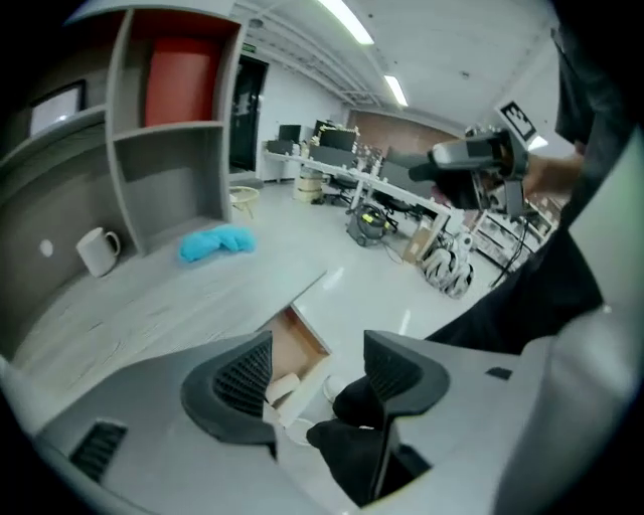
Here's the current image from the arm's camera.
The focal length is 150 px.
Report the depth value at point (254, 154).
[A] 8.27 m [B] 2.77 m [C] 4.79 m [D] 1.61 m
[B] 2.77 m
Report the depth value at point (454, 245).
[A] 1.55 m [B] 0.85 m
[A] 1.55 m
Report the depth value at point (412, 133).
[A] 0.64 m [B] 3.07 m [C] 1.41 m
[B] 3.07 m
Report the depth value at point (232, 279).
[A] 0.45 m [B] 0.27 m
[B] 0.27 m
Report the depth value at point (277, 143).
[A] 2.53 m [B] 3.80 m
[A] 2.53 m
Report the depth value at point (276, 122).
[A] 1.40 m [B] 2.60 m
[B] 2.60 m
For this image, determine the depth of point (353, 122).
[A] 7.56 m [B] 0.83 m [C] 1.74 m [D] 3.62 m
[D] 3.62 m
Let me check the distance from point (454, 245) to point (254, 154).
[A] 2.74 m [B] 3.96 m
[B] 3.96 m
